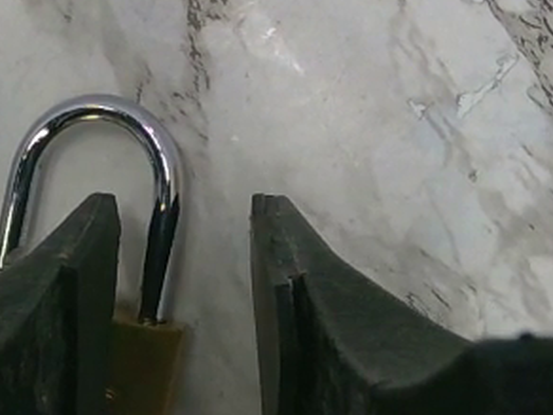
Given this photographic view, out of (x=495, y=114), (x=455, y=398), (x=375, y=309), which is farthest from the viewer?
(x=495, y=114)

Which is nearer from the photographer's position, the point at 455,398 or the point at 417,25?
the point at 455,398

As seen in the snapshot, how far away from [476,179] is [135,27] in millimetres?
79

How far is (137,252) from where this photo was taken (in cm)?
16.0

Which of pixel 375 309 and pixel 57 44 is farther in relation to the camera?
pixel 57 44

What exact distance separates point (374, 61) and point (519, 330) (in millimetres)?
62

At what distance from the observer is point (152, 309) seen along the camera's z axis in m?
0.156

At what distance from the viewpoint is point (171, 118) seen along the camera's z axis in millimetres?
159

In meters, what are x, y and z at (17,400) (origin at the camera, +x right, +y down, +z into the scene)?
(-0.024, 0.018, 0.069)

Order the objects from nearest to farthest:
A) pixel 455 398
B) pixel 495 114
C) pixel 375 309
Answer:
1. pixel 455 398
2. pixel 375 309
3. pixel 495 114

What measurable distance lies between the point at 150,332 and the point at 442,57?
83 mm

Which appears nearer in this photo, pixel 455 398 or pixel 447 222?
pixel 455 398

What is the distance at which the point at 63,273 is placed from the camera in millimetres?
101

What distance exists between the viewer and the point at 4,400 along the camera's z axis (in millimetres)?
64

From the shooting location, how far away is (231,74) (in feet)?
0.519

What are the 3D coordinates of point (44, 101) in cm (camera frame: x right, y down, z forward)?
(-5.1, -2.3, 16.0)

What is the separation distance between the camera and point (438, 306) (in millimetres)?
157

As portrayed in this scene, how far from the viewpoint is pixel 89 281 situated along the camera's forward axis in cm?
11.0

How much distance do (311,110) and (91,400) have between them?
0.250 feet

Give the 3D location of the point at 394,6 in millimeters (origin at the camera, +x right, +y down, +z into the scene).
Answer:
(25, -43, 157)

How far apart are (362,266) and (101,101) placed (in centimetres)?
6.5

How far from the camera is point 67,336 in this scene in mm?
91
